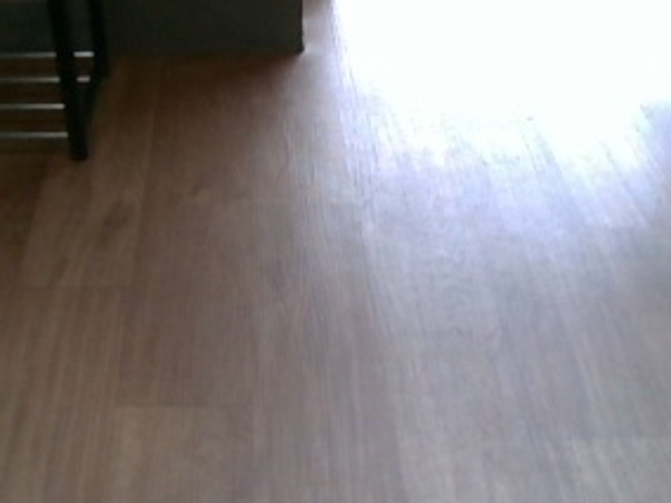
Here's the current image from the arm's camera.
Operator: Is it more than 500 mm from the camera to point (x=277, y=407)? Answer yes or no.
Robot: Yes.
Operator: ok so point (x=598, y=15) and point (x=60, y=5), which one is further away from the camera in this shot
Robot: Point (x=598, y=15).
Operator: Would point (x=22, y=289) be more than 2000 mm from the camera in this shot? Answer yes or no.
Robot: No.
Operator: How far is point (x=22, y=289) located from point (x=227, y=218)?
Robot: 207 mm.
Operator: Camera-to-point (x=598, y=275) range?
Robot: 890 mm.
